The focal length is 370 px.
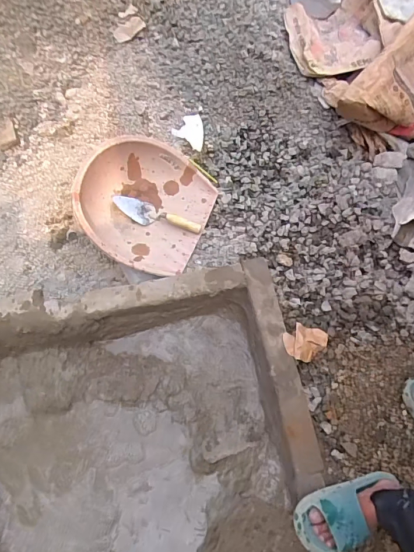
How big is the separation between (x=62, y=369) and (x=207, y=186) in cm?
78.0

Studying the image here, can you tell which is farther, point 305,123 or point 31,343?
point 305,123

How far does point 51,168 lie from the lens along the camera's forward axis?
1.339 m

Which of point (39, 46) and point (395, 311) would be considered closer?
point (395, 311)

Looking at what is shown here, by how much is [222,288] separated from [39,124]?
3.226 ft

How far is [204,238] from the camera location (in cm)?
128.1

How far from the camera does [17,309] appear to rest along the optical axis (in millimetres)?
1102

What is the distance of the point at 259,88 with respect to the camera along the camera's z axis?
136.2 cm

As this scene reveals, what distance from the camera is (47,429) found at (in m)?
1.085

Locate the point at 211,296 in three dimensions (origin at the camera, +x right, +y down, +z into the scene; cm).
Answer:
(1.5, 6.2, 113.0)

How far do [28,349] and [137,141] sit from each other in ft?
2.509

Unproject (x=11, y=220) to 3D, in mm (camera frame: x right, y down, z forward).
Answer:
(-659, -188, 1244)

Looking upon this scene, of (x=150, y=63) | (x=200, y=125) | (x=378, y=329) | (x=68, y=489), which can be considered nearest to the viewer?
(x=68, y=489)

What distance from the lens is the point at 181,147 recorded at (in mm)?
1417

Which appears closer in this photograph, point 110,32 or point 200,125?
point 200,125

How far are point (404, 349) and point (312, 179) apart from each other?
0.624m

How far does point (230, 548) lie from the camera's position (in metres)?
0.899

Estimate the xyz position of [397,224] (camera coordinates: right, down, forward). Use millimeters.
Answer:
(602, -161, 1164)

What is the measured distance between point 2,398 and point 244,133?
3.973 ft

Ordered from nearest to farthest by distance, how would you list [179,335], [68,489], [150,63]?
[68,489]
[179,335]
[150,63]

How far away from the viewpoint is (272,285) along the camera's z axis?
1.146 metres

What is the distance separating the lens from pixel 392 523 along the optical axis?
0.779 metres

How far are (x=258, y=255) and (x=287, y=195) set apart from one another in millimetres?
246
